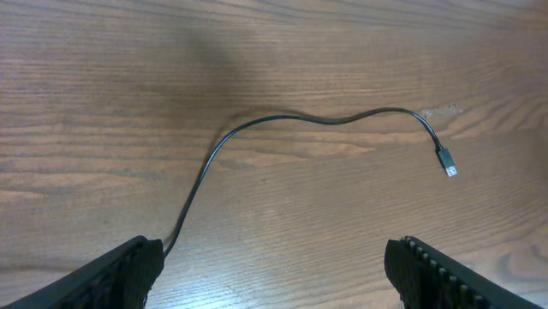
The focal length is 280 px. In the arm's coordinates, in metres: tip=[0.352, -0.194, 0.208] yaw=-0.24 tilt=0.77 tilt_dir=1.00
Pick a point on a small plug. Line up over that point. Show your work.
Small plug: at (443, 155)
Spot straight below the gripper: (212, 236)
Gap right in the image ≈ 0.324 m
Gap up in the image ≈ 0.114 m
Image right, in the arm's axes = (cos(yaw), sin(yaw)) = (cos(-0.24), sin(-0.24)) = (0.971, -0.238)
Image up, in the arm's axes = (-sin(yaw), cos(yaw)) = (0.238, 0.971)
Move = gap right × image right + gap up × image up = 0.324 × (0.971, -0.238) + 0.114 × (0.238, 0.971) = (0.342, 0.034) m
Goal = tip + move = (0.352, -0.194) + (0.342, 0.034) = (0.694, -0.160) m
Length of the move = √(0.342² + 0.034²) = 0.344 m
Lined up to begin with (within 0.02 m)? 0.344 ≥ 0.02, so no
